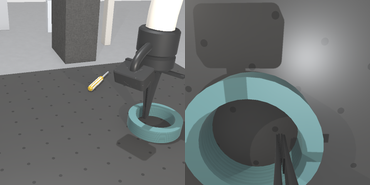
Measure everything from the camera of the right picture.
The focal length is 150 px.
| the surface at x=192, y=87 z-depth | 5 inches |
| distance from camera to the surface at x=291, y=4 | 4 inches |
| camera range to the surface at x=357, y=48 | 4 inches |
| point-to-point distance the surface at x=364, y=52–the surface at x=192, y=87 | 5 inches |
